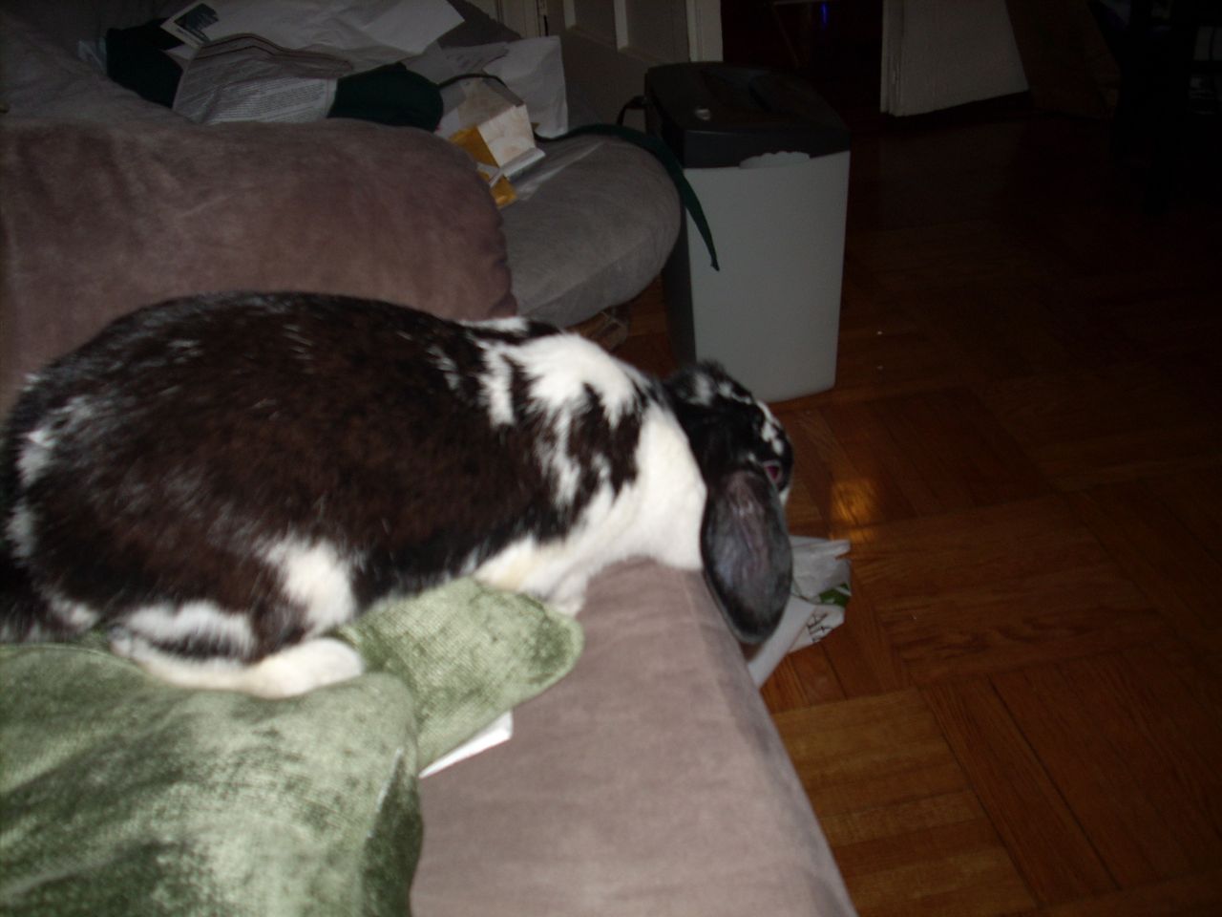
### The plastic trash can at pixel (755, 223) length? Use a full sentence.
The longest visible dimension of the plastic trash can at pixel (755, 223) is 0.40 m.

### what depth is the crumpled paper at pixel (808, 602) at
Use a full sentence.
The camera sees the crumpled paper at pixel (808, 602) at a depth of 1.26 m.

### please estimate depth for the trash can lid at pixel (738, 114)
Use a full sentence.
The scene depth at the trash can lid at pixel (738, 114) is 1.45 m.

